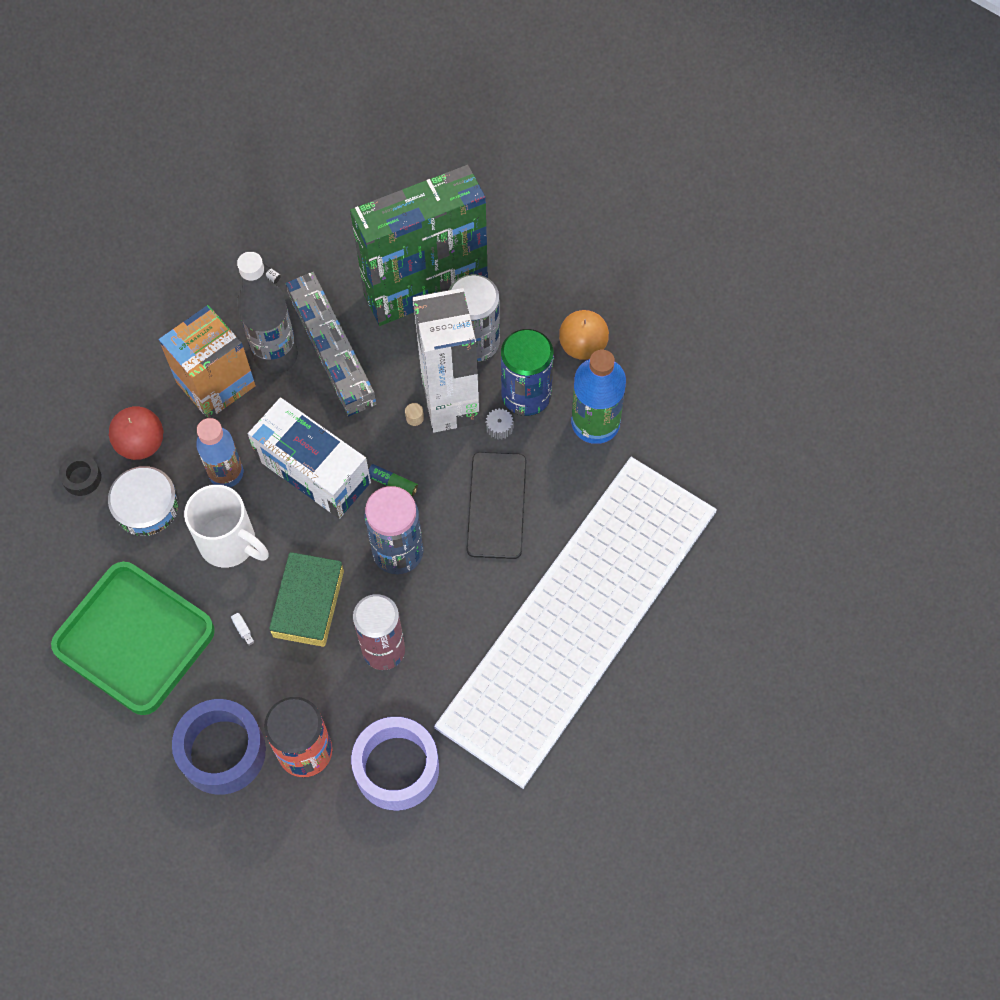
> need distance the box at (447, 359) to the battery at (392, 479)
about 0.21 m
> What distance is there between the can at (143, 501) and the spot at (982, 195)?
about 1.22 m
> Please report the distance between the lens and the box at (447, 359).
about 1.96 m
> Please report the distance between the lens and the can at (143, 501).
about 2.06 m
